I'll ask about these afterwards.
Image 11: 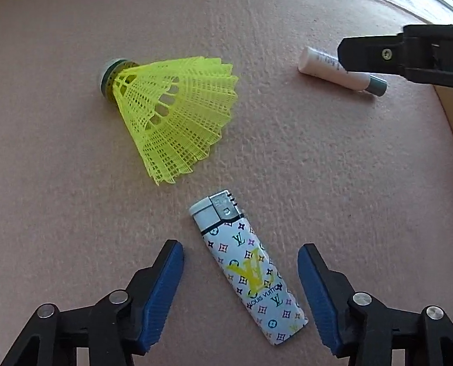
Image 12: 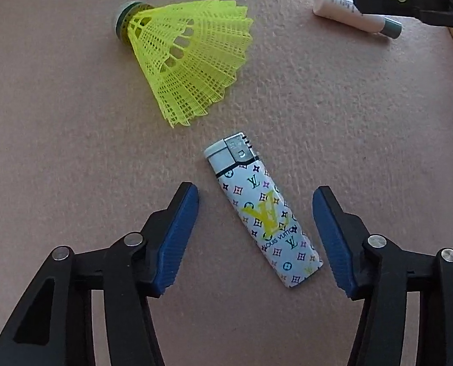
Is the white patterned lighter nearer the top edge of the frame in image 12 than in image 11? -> Yes
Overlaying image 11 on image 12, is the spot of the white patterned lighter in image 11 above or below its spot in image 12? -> Below
